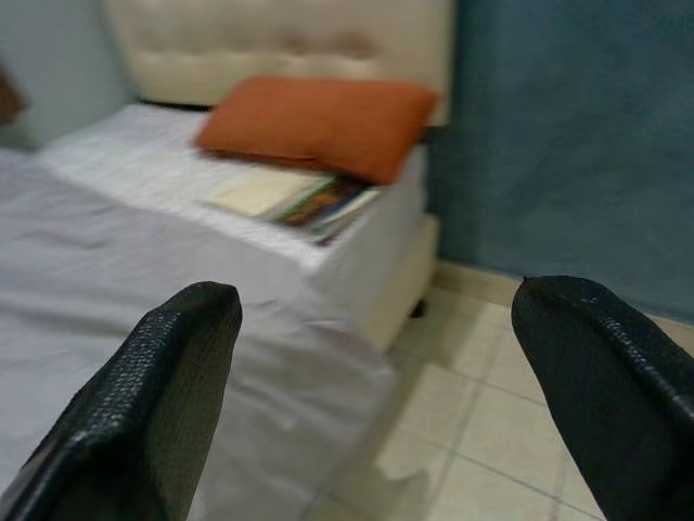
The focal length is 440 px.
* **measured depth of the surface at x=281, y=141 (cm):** 85.0
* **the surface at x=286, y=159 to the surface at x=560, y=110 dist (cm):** 54.6
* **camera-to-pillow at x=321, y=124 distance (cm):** 82.8
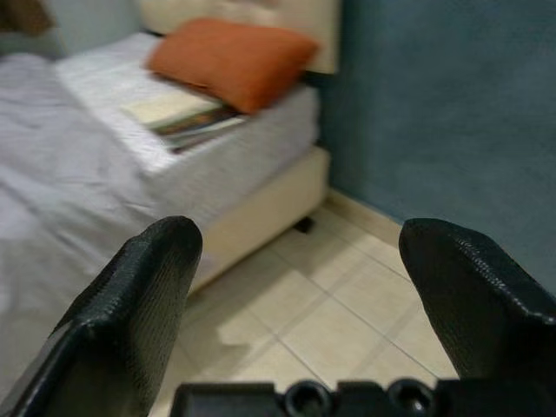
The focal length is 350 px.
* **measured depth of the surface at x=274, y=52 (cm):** 78.9
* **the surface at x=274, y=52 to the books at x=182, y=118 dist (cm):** 25.4
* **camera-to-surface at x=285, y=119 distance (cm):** 86.4
